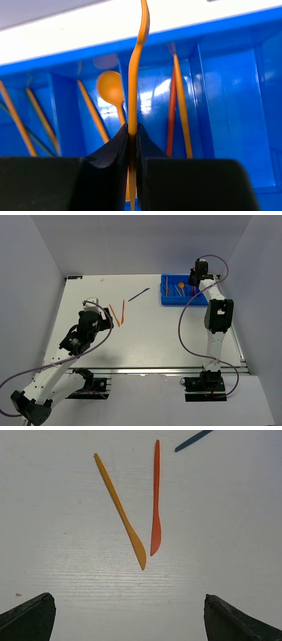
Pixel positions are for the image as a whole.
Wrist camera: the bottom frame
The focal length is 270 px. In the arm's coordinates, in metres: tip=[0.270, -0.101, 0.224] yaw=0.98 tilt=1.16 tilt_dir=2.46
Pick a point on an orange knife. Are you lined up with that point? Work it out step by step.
Orange knife: pixel (120, 512)
Where the gripper would land, going straight down: (101, 625)
Gap right in the picture ~ 0.020 m
Gap up in the picture ~ 0.158 m
Picture right, in the arm's axes = (cos(yaw), sin(yaw)) = (cos(0.98), sin(0.98)) = (0.557, 0.830)
Picture up, in the arm's axes = (-sin(yaw), cos(yaw)) = (-0.830, 0.557)
Move = gap right * picture right + gap up * picture up = 0.020 * (0.557, 0.830) + 0.158 * (-0.830, 0.557) = (-0.120, 0.105) m
Goal = tip + move = (0.270, -0.101) + (-0.120, 0.105) = (0.150, 0.004) m
Length of the move = sqrt((-0.120)**2 + 0.105**2) = 0.159 m
Lined up (within 0.02 m)? 0.159 >= 0.02, so no
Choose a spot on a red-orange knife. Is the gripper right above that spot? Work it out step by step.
Red-orange knife: pixel (156, 499)
Where the gripper would land, going straight down: (101, 625)
Gap right in the picture ~ 0.074 m
Gap up in the picture ~ 0.187 m
Picture right, in the arm's axes = (cos(yaw), sin(yaw)) = (cos(0.98), sin(0.98)) = (0.557, 0.830)
Picture up, in the arm's axes = (-sin(yaw), cos(yaw)) = (-0.830, 0.557)
Move = gap right * picture right + gap up * picture up = 0.074 * (0.557, 0.830) + 0.187 * (-0.830, 0.557) = (-0.114, 0.166) m
Goal = tip + move = (0.270, -0.101) + (-0.114, 0.166) = (0.156, 0.065) m
Length of the move = sqrt((-0.114)**2 + 0.166**2) = 0.201 m
Lined up (within 0.02 m)? 0.201 >= 0.02, so no
